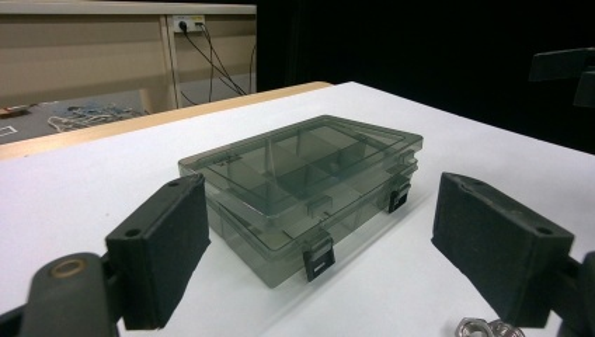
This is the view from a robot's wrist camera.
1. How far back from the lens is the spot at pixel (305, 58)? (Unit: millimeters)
1373 mm
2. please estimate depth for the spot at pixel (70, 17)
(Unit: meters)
1.267 m
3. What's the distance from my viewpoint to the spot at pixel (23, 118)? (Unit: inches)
74.2 in
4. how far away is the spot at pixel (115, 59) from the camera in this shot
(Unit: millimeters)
1453 mm
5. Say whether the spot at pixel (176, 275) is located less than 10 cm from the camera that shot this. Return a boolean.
True
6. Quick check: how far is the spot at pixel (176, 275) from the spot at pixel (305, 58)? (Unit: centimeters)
140.0 cm
